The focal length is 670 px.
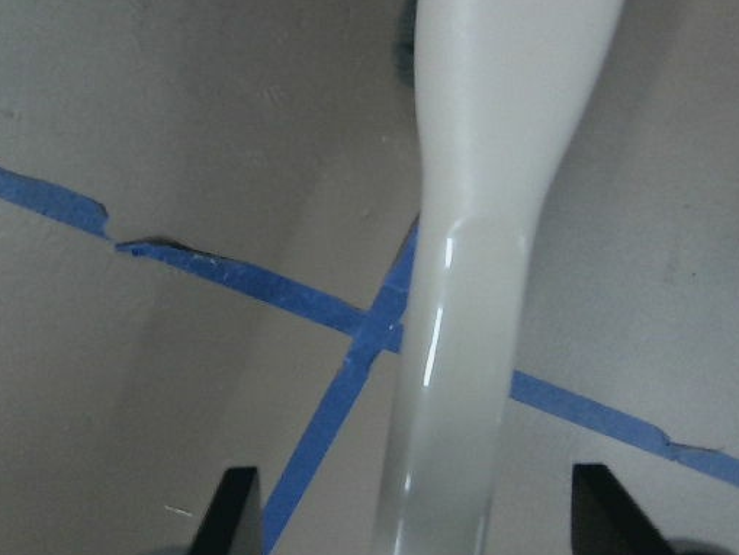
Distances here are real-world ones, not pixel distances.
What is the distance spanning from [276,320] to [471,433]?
0.266 feet

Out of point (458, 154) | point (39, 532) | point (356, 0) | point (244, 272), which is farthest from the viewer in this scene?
point (39, 532)

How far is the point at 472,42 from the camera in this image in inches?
4.85

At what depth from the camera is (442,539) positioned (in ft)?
0.48

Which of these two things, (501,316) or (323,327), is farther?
(323,327)

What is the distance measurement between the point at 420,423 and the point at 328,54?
9.6cm

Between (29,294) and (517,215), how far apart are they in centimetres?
14.3

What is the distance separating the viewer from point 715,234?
0.20 m

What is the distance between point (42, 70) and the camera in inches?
6.70

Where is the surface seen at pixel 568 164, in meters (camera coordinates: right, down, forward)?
(0.056, -0.032, 0.187)

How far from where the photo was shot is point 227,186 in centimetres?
18.6

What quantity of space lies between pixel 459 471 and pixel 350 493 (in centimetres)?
9.8

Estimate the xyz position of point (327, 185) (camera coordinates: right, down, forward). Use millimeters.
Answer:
(-12, -26, 187)

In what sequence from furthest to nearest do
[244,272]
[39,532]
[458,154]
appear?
[39,532]
[244,272]
[458,154]

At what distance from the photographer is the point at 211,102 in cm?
17.6

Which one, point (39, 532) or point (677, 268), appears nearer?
point (677, 268)

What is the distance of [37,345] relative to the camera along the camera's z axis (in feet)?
0.67

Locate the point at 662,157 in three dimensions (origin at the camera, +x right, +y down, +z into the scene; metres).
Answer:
(0.083, -0.034, 0.188)

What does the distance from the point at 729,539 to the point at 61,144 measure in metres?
0.26

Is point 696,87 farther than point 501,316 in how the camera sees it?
Yes

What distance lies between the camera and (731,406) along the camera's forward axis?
22.5 cm

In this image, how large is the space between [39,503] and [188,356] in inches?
3.08

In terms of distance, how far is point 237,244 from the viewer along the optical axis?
7.59 inches
